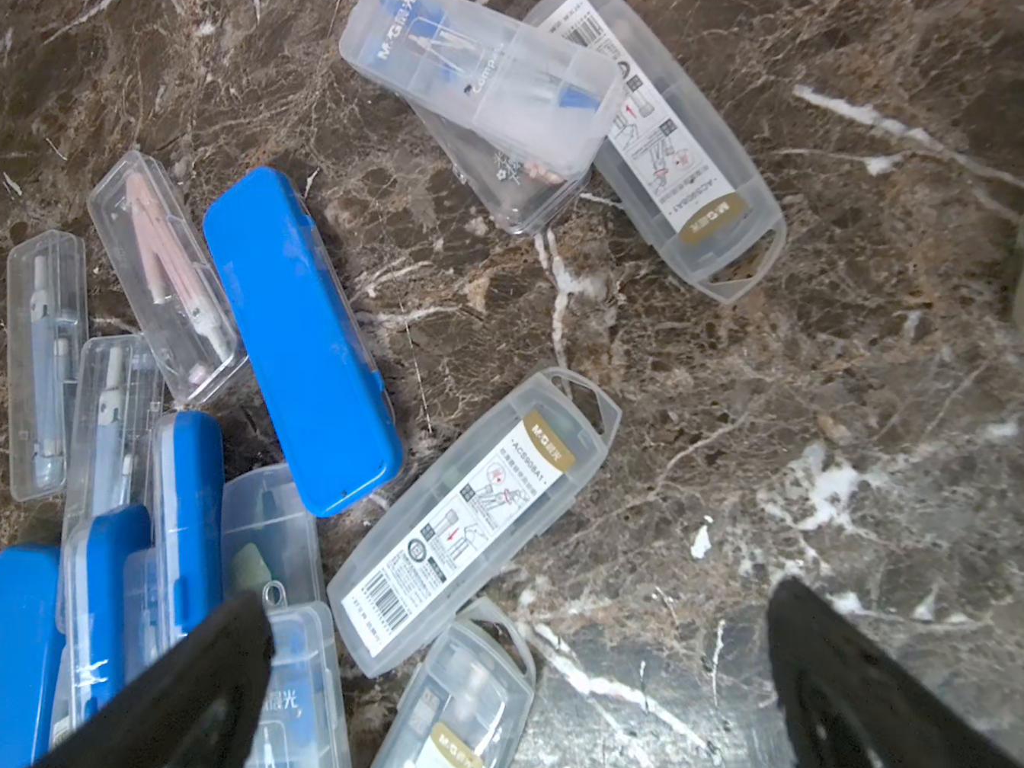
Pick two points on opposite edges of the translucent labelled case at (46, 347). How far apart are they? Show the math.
Real size: about 13.9 cm
Opposite edges: (46, 232), (46, 494)
Size in the image = 494 - 232 = 262 px
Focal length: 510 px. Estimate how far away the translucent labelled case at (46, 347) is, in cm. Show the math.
Depth = focal length * real size / size in the image = 510 * 13.9 / 262 = 27.1 cm
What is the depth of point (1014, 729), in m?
0.157
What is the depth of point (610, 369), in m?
0.207
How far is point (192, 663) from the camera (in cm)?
7.6
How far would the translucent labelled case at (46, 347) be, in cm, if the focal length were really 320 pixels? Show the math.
Depth = focal length * real size / size in the image = 320 * 13.9 / 262 = 17.0 cm
